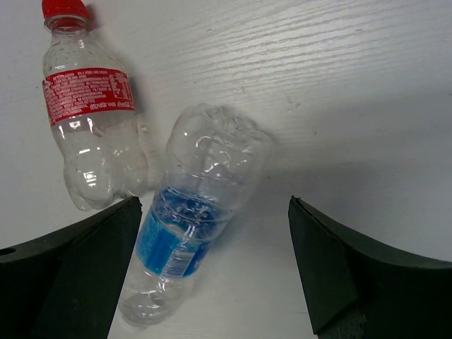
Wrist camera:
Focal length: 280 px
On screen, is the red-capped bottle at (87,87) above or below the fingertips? The red-capped bottle at (87,87) appears above the fingertips in the image.
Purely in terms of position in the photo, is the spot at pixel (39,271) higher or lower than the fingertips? The spot at pixel (39,271) is lower in the photo.
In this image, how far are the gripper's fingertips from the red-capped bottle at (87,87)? 4.8 inches in a straight line.
